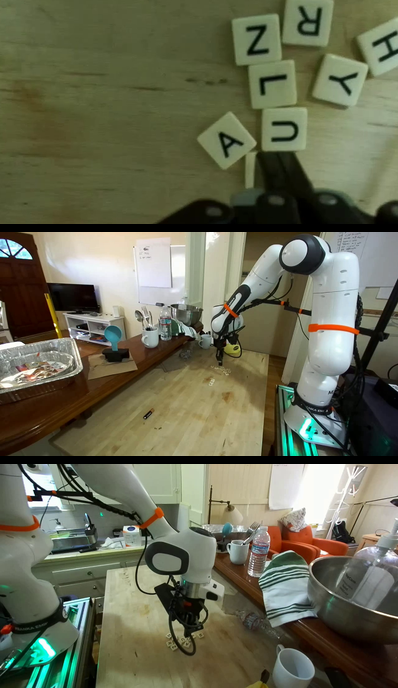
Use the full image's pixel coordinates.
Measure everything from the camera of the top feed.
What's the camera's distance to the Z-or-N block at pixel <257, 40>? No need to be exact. From the viewpoint of this photo, the Z-or-N block at pixel <257, 40> is 18 centimeters away.
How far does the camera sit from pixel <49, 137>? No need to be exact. The camera is separated from pixel <49, 137> by 19 centimeters.
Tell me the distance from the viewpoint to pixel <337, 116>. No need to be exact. Pixel <337, 116> appears at a camera distance of 19 centimeters.
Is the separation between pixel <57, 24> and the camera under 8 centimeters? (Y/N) N
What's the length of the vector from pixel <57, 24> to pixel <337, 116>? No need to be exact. The estimated distance from pixel <337, 116> to pixel <57, 24> is 12 centimeters.
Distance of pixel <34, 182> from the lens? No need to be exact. The depth of pixel <34, 182> is 19 centimeters.
